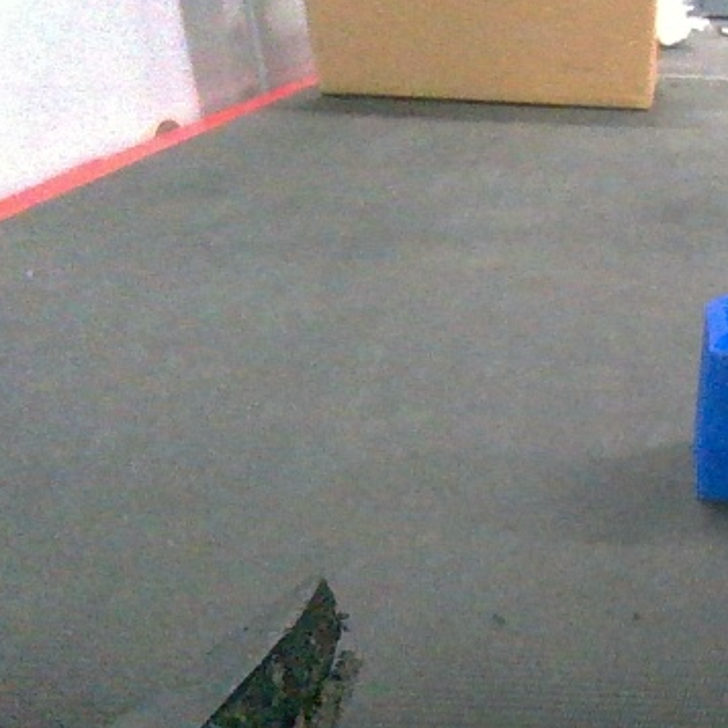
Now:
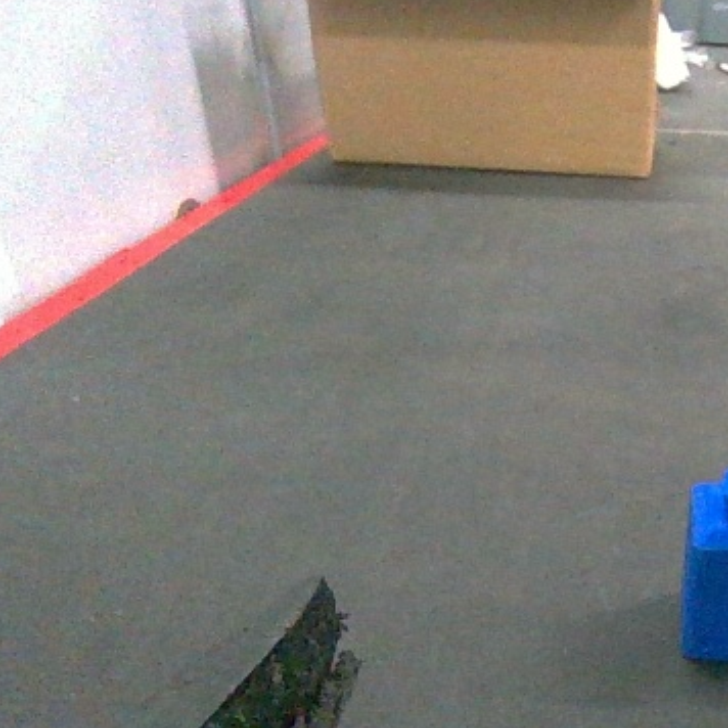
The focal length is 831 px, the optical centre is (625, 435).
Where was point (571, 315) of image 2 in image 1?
[569, 213]
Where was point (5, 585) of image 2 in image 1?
out of view
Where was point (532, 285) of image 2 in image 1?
[528, 189]
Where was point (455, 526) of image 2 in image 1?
[439, 382]
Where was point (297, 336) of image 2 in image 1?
[275, 227]
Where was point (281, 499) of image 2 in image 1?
[248, 359]
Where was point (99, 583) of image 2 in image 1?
[37, 430]
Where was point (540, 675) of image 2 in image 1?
[534, 513]
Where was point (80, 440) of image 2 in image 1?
[30, 309]
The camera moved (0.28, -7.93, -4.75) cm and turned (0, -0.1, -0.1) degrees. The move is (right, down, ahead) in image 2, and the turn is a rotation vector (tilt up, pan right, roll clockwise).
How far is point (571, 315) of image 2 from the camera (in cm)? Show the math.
Same point in image 1: (569, 213)
Lens distortion: small
Without the rotation = (569, 213) rotated by (0, 0.1, 0.1) degrees = (571, 213)
Parallax in y = 213 - 315 = -102 px
Pixels from centre = 213 - 435 = -222 px
Depth = (focal length * move down - pixels from centre * move ahead) / parallax = (831 * (-7.93) - (-222) * (-4.75)) / (-102) = (-6589.83 - 1054.5) / (-102) = -7644.33 / (-102) = 74.9 cm
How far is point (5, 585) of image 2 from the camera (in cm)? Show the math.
Same point in image 1: out of view, so can't triangulate
Estimated depth ~ 42.0 cm
